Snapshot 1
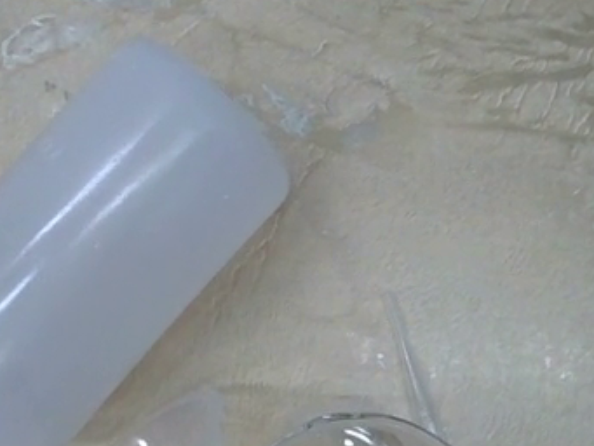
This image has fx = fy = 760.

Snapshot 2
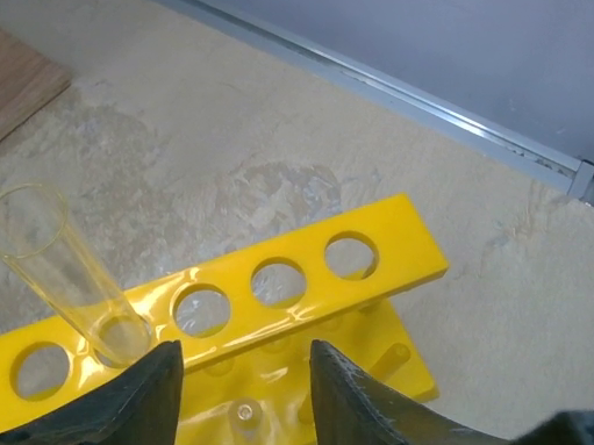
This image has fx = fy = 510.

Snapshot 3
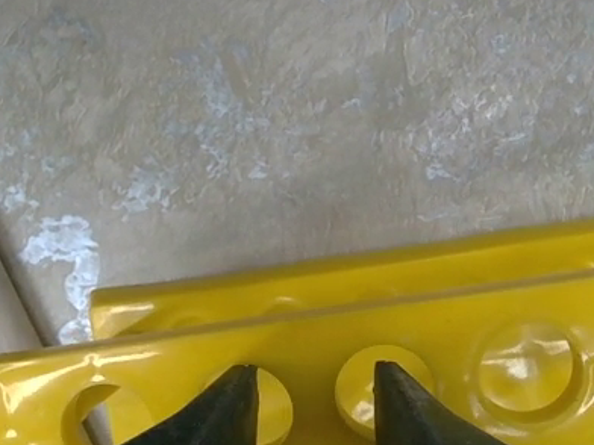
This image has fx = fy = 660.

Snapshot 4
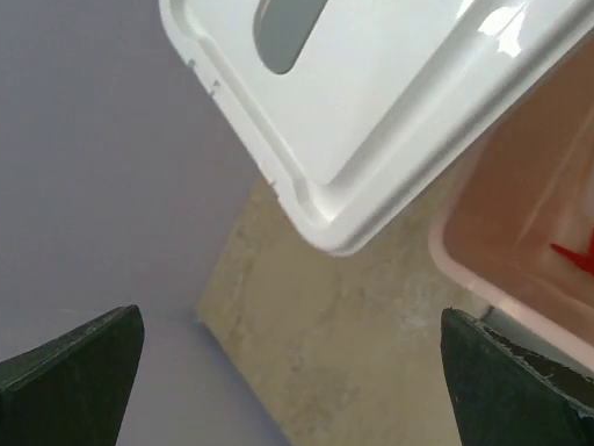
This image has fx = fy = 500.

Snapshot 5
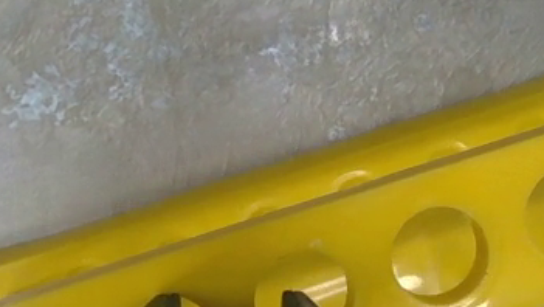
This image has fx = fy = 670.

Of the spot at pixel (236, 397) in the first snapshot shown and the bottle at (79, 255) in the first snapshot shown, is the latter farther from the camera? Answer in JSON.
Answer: {"result": false}
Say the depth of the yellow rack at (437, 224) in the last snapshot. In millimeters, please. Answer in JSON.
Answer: {"result_mm": 165}
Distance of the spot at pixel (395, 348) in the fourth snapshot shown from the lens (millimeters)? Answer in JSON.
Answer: {"result_mm": 519}
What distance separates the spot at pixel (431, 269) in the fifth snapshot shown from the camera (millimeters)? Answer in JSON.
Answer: {"result_mm": 166}
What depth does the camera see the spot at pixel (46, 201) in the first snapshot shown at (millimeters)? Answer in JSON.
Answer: {"result_mm": 181}
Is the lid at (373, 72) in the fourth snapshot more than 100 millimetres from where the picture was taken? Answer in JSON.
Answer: {"result": true}
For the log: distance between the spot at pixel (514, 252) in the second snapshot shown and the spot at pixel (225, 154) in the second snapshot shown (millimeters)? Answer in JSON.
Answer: {"result_mm": 192}
